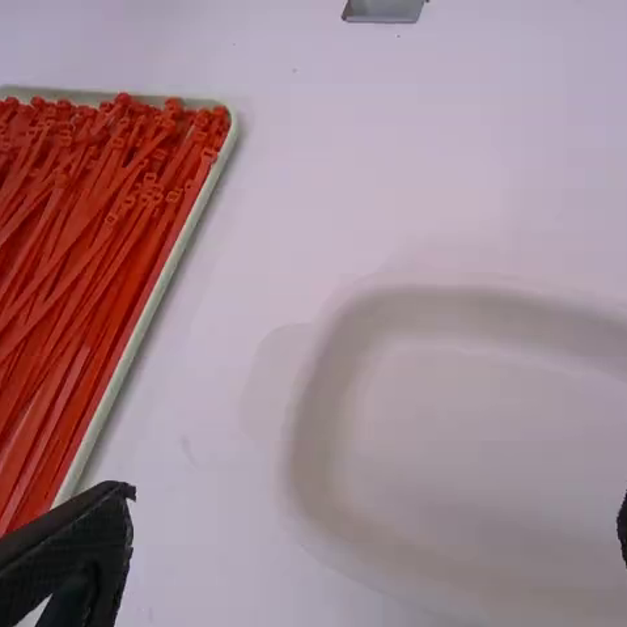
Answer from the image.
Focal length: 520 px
(1) How far is the white dish at <505, 432> from where the picture was taken (inches)? Round it.
Solution: Roughly 10 inches.
